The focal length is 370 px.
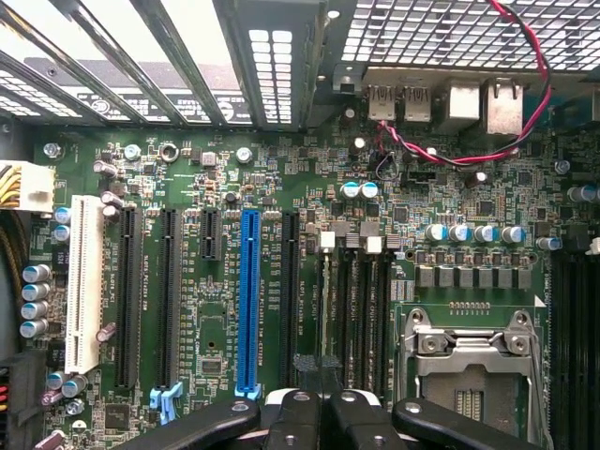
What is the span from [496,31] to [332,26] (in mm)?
60

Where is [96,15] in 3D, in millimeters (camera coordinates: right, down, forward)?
(-55, -58, 98)

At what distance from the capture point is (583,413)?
0.193 metres

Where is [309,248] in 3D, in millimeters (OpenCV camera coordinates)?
(6, 10, 193)

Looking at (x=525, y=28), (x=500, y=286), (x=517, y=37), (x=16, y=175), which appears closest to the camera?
(x=525, y=28)

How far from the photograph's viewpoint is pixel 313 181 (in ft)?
0.641

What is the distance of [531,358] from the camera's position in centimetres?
19.0

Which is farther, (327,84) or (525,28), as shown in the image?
(327,84)

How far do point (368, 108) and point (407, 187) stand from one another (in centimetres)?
4.6

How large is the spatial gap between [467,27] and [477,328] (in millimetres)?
145

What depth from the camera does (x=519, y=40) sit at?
138 mm

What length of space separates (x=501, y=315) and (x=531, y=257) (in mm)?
35

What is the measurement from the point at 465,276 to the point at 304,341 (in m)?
0.090

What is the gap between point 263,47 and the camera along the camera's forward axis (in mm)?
108

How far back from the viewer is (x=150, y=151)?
0.635ft

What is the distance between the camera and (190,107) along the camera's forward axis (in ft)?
0.629

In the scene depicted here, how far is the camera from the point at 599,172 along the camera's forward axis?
0.656 ft

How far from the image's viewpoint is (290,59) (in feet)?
0.379

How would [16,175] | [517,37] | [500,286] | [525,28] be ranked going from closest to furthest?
[525,28] < [517,37] < [16,175] < [500,286]

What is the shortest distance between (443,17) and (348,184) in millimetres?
85

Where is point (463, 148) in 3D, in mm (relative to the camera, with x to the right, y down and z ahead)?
(88, -43, 197)

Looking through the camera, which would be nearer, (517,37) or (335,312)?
(517,37)

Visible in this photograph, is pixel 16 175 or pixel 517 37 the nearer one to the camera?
pixel 517 37
